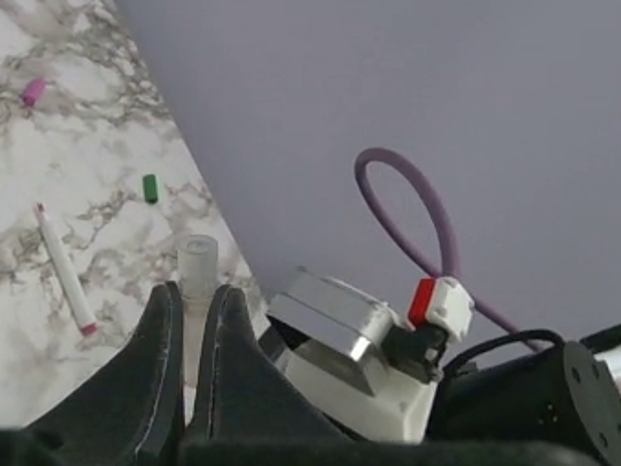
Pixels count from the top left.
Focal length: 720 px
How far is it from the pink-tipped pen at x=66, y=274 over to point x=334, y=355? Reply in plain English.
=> The direct distance between the pink-tipped pen at x=66, y=274 and point x=334, y=355 works out to 365 mm.
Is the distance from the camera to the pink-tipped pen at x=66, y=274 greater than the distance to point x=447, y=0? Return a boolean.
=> false
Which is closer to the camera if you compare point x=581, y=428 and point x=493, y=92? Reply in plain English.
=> Point x=581, y=428 and point x=493, y=92 differ in depth, and the closer of them is point x=581, y=428.
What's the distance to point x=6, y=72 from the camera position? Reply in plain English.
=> The z-distance from the camera to point x=6, y=72 is 591 mm.
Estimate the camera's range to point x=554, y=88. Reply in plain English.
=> Looking through the camera, point x=554, y=88 is about 782 mm away.
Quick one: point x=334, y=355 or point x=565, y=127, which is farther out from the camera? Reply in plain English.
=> Of point x=565, y=127 and point x=334, y=355, the more remote from the camera is point x=565, y=127.
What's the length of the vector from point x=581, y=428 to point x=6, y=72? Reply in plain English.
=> Going straight from point x=581, y=428 to point x=6, y=72 covers 518 mm.
